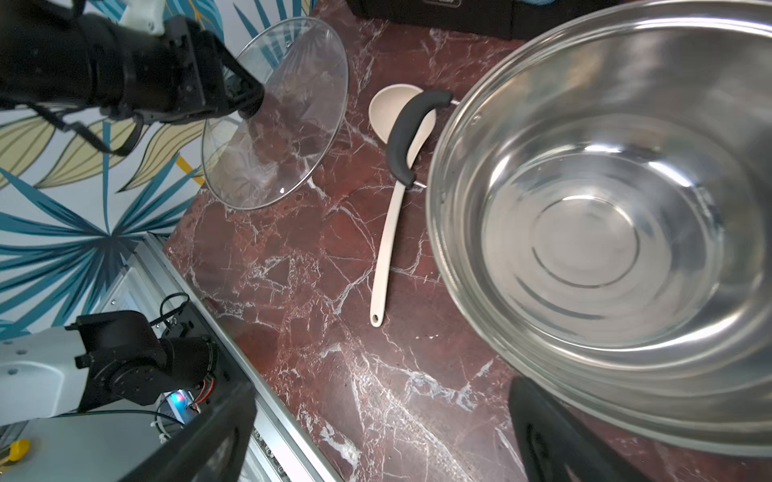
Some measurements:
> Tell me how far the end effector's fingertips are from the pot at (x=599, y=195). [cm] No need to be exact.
30 cm
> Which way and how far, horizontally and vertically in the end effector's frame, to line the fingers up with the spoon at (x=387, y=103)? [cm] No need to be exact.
1 cm to the right / 8 cm up
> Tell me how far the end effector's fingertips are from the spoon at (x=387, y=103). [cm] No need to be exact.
32 cm
